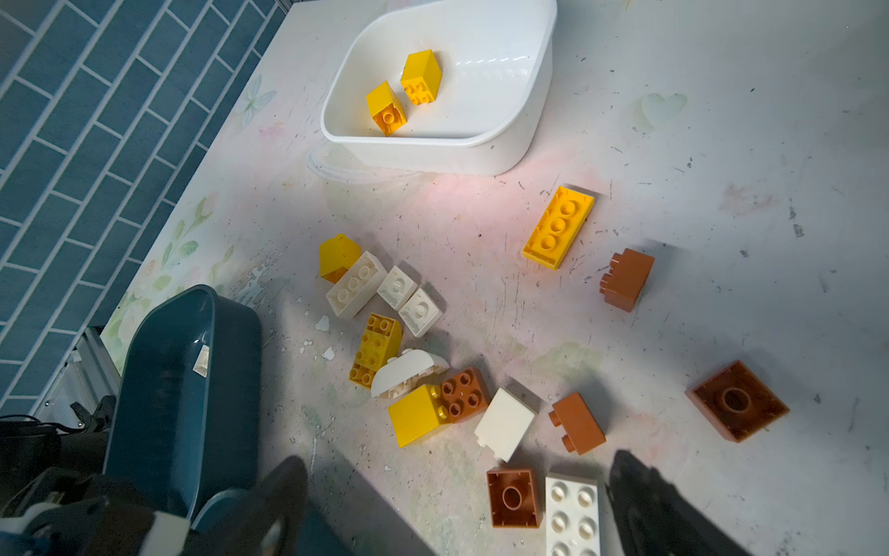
Query: The heart would fall on which page of a book spread, left or right, if the image is printed mirrored?
Result: Left.
Query: If the gripper sweeps from the far left of the camera view to the far right, does it pass the heart after or before passing its current position?
Result: After.
